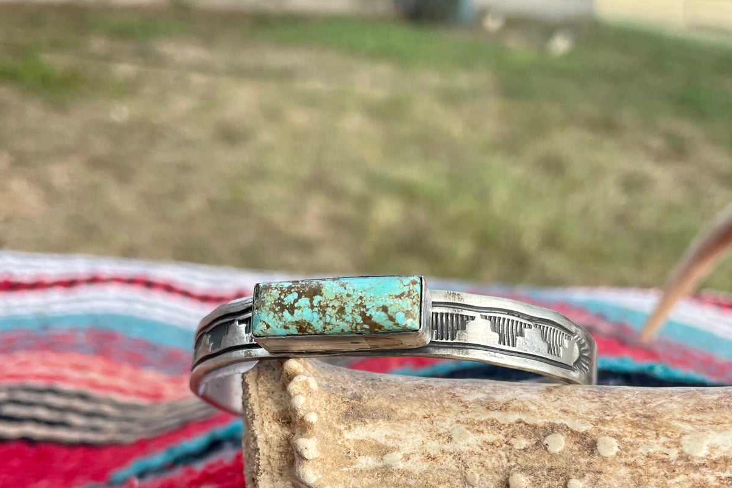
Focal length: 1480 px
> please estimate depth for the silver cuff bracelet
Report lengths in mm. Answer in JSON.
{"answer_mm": 220}
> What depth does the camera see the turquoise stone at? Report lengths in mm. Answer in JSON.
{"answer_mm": 222}
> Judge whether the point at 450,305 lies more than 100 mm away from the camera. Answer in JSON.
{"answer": true}
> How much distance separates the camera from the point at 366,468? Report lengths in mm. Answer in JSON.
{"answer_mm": 234}
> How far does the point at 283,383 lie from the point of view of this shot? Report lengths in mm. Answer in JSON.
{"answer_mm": 236}
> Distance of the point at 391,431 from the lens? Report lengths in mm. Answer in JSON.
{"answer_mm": 234}
